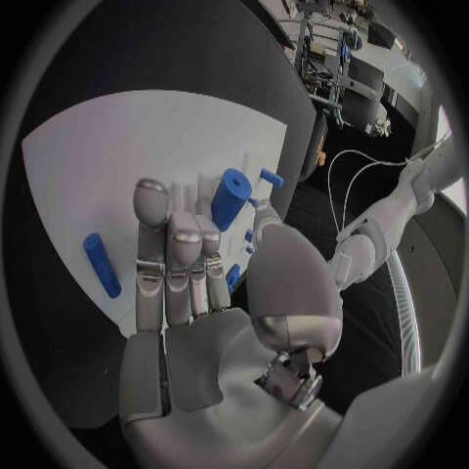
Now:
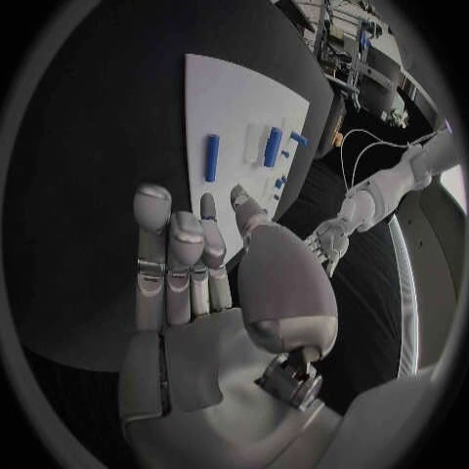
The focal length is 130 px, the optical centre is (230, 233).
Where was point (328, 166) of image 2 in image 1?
[313, 186]
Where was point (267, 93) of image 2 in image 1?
[202, 123]
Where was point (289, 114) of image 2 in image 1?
[255, 147]
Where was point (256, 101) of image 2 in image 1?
[178, 143]
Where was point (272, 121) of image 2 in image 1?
[221, 166]
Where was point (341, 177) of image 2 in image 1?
[326, 195]
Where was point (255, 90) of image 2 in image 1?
[172, 125]
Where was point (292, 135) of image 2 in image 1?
[263, 174]
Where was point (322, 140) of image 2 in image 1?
[306, 162]
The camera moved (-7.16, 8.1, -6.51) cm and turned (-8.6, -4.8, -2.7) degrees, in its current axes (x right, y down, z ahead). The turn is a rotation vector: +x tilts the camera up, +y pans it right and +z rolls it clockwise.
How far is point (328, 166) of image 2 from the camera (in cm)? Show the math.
Match in image 1: (313, 186)
Lens distortion: too large to triangulate
Depth by eye ≈ 242.2 cm
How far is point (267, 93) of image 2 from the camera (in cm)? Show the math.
Match in image 1: (202, 123)
Lens distortion: too large to triangulate
Depth by eye ≈ 15.7 cm
